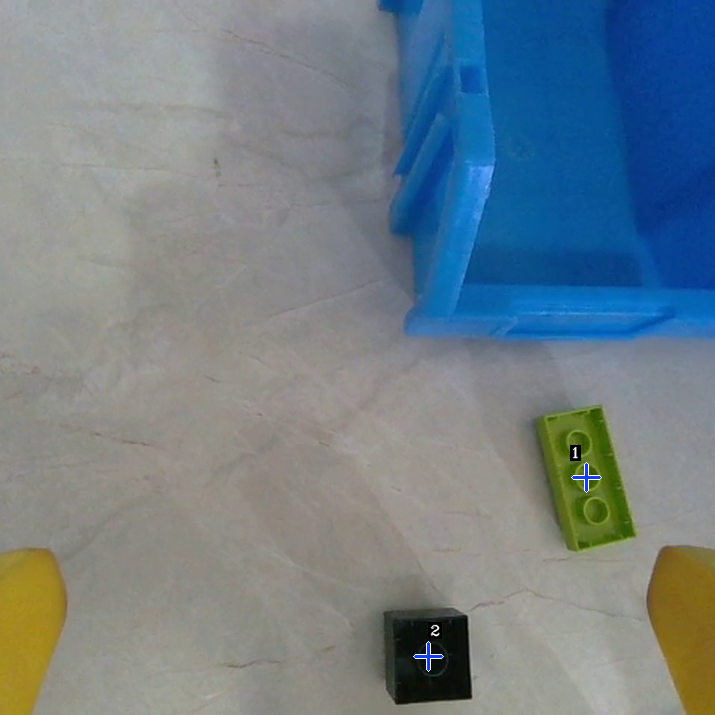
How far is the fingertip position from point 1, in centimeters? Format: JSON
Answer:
{"answer_cm": 21.7}
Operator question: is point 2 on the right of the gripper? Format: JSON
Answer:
{"answer": true}
